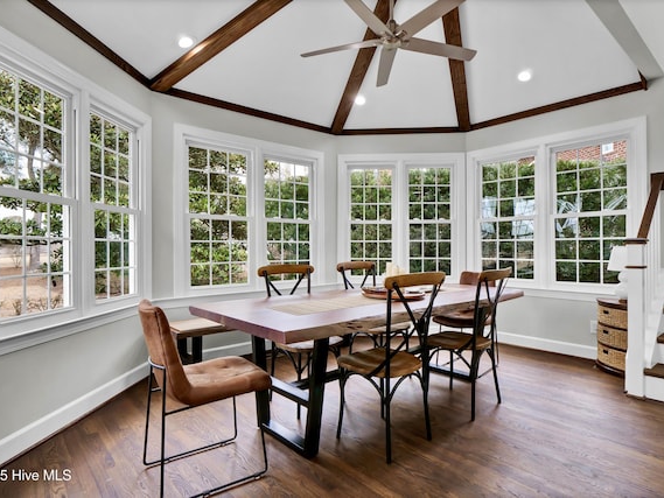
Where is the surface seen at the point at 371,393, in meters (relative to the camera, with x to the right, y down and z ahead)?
(0.32, 1.17, 3.20)

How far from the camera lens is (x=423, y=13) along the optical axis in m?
2.47

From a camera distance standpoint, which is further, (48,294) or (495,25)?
(495,25)

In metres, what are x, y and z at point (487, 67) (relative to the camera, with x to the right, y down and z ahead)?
(1.74, -2.04, 4.39)

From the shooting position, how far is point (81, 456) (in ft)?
7.46

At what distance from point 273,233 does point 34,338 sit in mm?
2666

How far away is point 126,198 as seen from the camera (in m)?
3.58

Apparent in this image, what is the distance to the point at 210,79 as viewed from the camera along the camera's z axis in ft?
13.1

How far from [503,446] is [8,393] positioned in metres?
2.88

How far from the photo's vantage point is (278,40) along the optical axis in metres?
3.88

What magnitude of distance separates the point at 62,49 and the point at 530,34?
4.05 metres

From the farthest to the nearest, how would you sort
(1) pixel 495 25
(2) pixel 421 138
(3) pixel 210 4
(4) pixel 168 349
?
(2) pixel 421 138
(1) pixel 495 25
(3) pixel 210 4
(4) pixel 168 349

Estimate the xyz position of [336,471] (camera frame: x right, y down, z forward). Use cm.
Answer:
(3, 118, 209)

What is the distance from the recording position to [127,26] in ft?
10.1

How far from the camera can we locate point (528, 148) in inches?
181

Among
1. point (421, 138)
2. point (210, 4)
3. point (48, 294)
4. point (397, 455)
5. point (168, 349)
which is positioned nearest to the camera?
point (168, 349)

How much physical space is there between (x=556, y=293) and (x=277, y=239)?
324 cm

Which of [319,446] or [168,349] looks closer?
[168,349]

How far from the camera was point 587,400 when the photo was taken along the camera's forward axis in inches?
118

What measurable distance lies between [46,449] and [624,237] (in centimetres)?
512

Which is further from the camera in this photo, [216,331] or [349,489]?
[216,331]

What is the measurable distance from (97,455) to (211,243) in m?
2.37

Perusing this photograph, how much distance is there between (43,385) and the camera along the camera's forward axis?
2519mm
